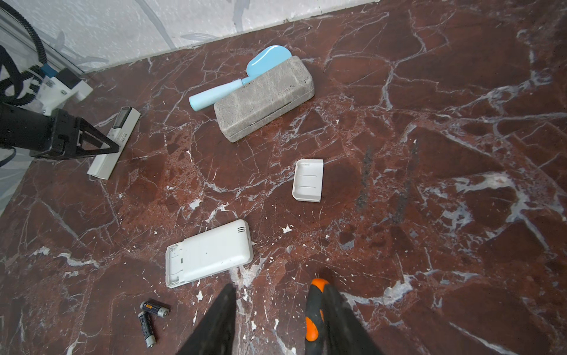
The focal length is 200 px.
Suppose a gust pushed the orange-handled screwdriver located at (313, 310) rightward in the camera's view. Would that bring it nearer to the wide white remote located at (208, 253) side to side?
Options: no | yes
no

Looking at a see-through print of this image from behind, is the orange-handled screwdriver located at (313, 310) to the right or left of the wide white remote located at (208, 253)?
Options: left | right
left

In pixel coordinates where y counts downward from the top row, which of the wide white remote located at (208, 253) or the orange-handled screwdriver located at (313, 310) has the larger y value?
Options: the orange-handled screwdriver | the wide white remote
the orange-handled screwdriver

